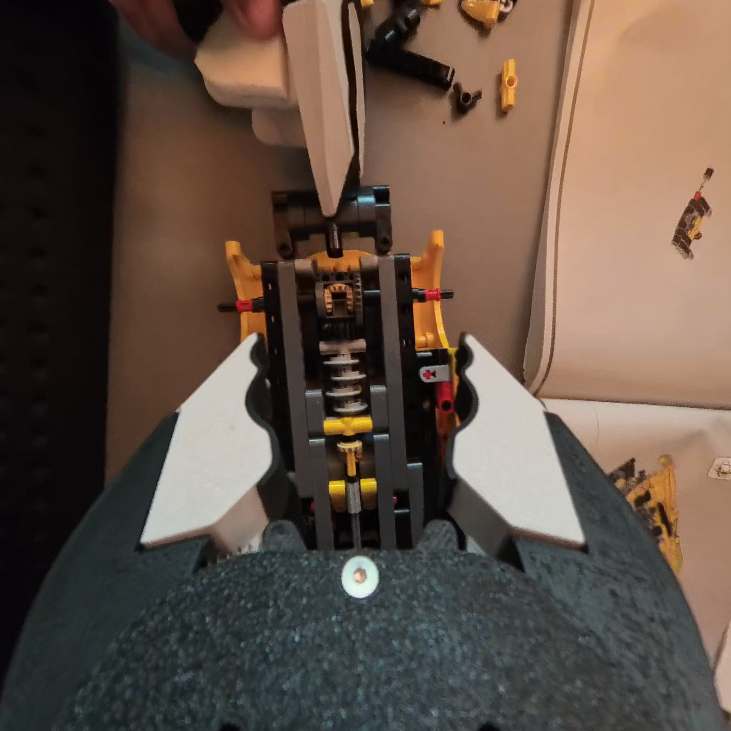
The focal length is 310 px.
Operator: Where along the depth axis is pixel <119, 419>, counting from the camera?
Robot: approximately 210 mm
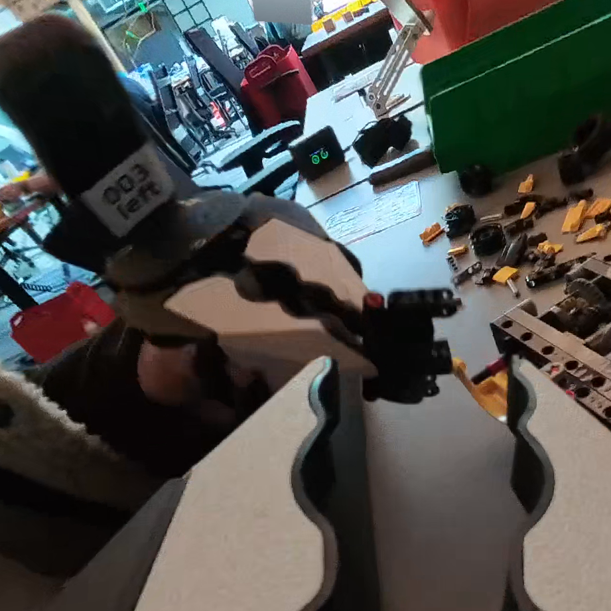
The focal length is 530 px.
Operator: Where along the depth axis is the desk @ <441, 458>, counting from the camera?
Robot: approximately 289 mm
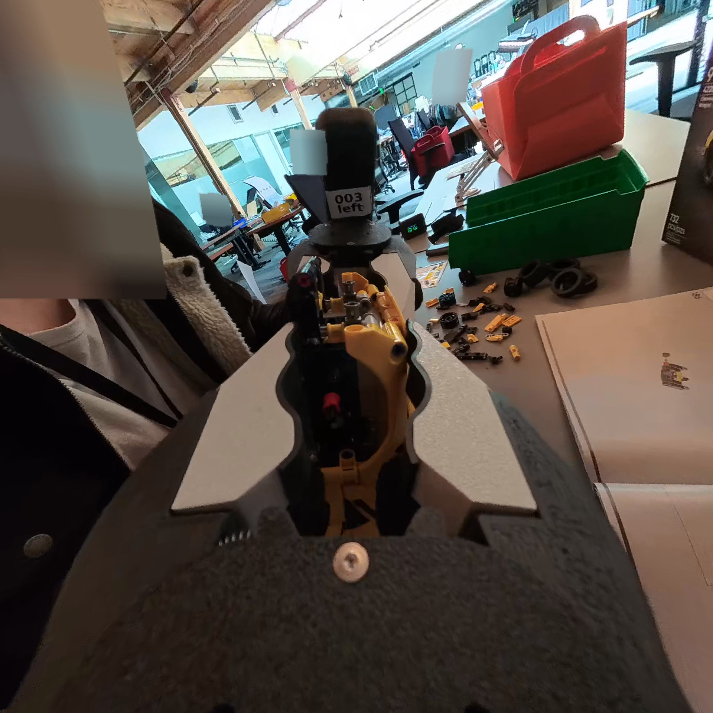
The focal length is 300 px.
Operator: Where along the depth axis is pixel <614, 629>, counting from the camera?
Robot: approximately 45 mm
